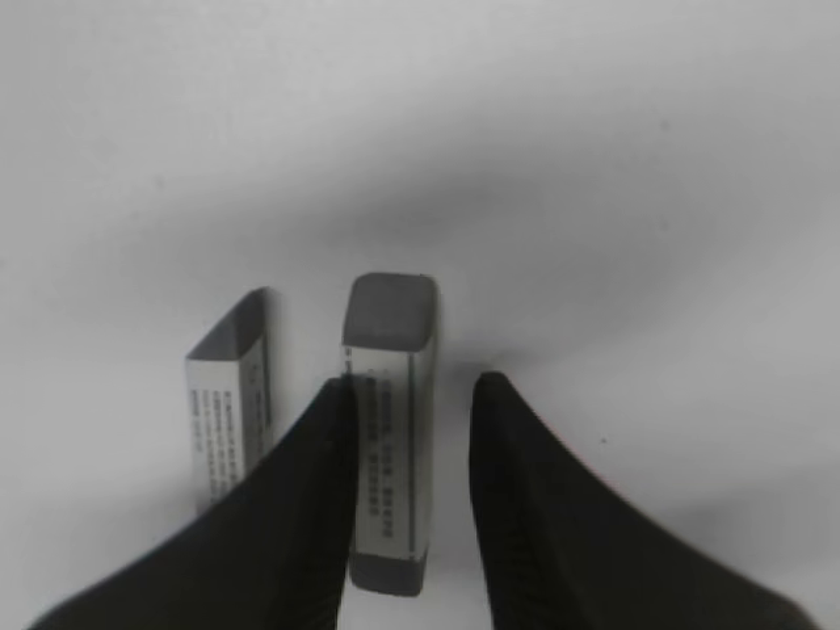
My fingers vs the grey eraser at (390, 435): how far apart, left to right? left: 0.5 centimetres
